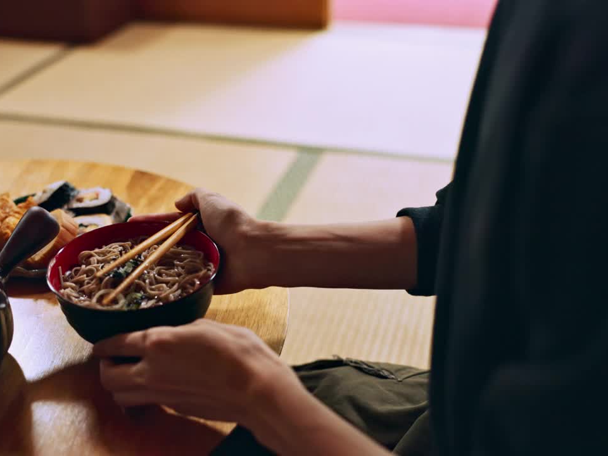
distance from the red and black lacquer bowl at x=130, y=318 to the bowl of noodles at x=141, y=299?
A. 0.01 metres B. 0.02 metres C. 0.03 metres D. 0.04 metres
D

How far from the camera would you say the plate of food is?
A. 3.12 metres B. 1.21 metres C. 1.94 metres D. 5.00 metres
B

